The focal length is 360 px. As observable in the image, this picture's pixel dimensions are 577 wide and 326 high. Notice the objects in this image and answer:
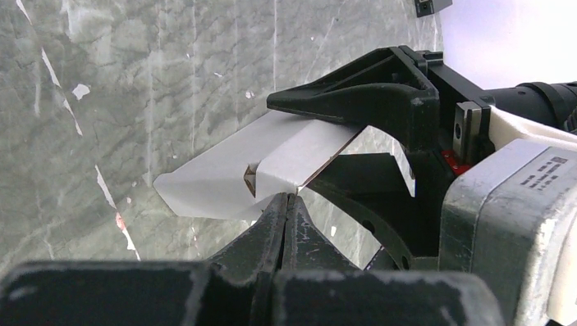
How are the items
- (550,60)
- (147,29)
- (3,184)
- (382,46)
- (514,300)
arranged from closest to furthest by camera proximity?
(514,300) → (3,184) → (147,29) → (382,46) → (550,60)

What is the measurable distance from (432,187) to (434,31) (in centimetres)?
50.5

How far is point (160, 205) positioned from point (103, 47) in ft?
0.297

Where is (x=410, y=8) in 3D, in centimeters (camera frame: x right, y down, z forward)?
(17.4, -21.9, 49.0)

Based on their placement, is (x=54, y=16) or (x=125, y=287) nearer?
(x=125, y=287)

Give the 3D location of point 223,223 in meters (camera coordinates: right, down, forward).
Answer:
(-0.044, 0.041, 0.245)

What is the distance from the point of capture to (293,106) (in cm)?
20.1

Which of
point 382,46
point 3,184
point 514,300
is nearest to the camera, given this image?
point 514,300

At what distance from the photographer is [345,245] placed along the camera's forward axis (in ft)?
1.191

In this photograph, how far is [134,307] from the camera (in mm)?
32

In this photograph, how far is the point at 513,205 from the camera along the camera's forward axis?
75 millimetres

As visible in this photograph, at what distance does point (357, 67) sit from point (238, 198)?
10.2 centimetres

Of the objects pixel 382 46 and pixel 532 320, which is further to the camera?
pixel 382 46

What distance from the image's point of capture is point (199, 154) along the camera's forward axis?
230 millimetres

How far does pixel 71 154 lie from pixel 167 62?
75 mm

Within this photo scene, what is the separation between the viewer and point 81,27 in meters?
0.178

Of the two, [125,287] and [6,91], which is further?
[6,91]

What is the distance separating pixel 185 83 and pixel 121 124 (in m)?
0.048

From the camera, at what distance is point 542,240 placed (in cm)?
7.3

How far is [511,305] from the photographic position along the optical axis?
3.18 inches

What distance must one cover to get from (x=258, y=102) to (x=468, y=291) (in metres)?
0.246

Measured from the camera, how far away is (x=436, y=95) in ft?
0.411

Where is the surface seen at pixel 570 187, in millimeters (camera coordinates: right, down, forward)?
(64, 5, 77)
